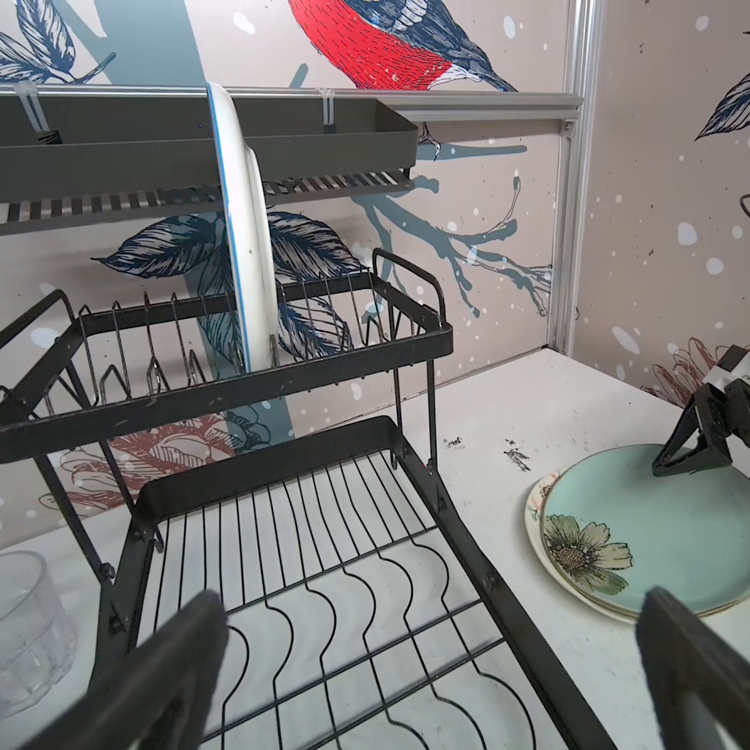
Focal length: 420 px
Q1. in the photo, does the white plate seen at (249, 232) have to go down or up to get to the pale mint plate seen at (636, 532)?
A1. down

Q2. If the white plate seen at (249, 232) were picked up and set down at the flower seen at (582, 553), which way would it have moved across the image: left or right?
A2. right

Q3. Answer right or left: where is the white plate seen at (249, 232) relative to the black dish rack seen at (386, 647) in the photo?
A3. left

